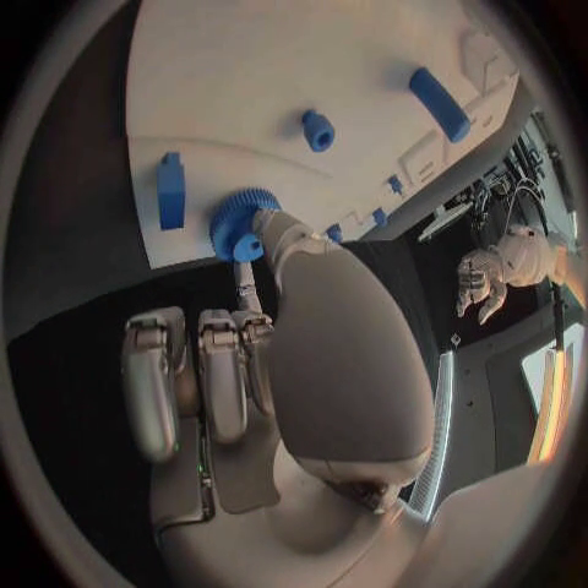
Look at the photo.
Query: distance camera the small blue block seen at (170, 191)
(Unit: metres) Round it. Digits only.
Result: 0.05
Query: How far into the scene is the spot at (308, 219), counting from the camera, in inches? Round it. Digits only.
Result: 7
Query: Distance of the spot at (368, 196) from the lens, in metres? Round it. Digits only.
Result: 0.19
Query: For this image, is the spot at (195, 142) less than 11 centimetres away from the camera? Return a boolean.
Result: True
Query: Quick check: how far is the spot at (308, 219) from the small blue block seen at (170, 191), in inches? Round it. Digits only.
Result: 6
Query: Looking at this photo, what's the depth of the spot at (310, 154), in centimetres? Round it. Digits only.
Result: 9
